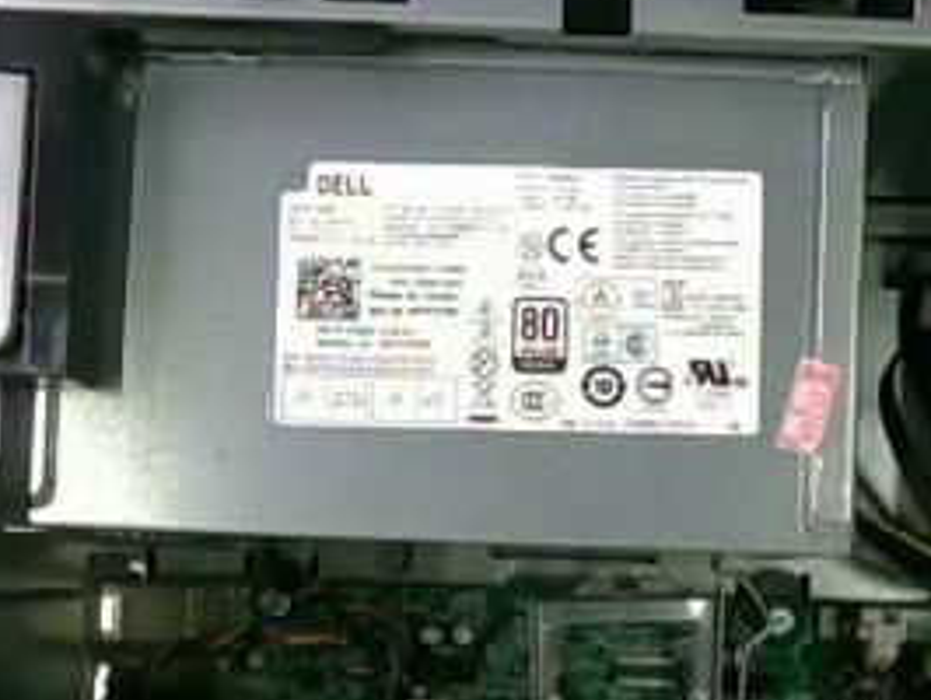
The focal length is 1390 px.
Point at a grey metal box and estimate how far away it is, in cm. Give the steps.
Location: (180, 446)
Edge pixels: (126, 289), (850, 309)
Span in the image = sqrt((850 - 126)^2 + (309 - 289)^2) = 724 px
Physical span: about 11.6 cm
Distance = focal length * physical span / span in the image = 1390 * 11.6 / 724 = 22.3 cm
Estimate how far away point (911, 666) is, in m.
0.36
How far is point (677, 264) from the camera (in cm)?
22.2
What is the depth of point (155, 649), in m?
0.34
